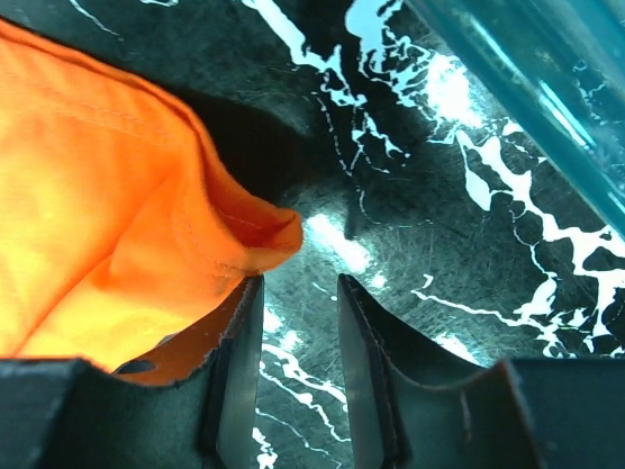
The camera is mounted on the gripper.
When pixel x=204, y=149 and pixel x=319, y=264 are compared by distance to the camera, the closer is pixel x=204, y=149.
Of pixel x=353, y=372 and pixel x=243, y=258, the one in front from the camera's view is pixel x=353, y=372.
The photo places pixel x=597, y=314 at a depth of 16.8 cm.
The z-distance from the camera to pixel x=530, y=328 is 17.5 cm.
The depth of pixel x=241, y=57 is 13.6 cm.
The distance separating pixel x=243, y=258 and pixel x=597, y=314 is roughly 13.5 cm.
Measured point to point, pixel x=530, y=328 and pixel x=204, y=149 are 14.2 cm apart.
